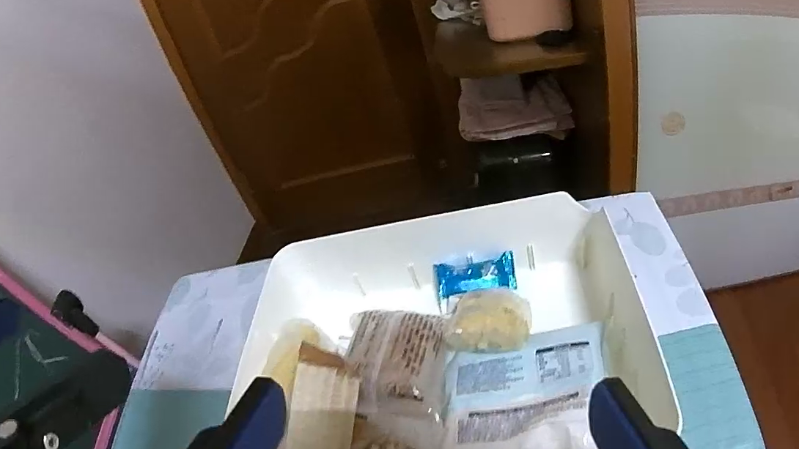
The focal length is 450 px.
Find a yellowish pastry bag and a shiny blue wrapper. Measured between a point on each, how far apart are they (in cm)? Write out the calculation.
Yellowish pastry bag: pixel (487, 321), depth ~ 34.9 cm
Shiny blue wrapper: pixel (476, 273), depth ~ 42.1 cm
Difference in the image plane ~ 3.6 cm
Depth difference = 42.1 - 34.9 = 7.2 cm
Distance = sqrt(difference in the image plane**2 + depth difference**2) = sqrt(3.6**2 + 7.2**2) = 8.0 cm
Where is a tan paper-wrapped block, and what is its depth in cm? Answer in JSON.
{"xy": [321, 425], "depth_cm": 31.8}
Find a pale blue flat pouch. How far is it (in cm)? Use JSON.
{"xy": [523, 370], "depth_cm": 33.5}
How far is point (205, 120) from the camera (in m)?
1.41
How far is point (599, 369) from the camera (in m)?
0.31
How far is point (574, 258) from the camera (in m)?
0.43
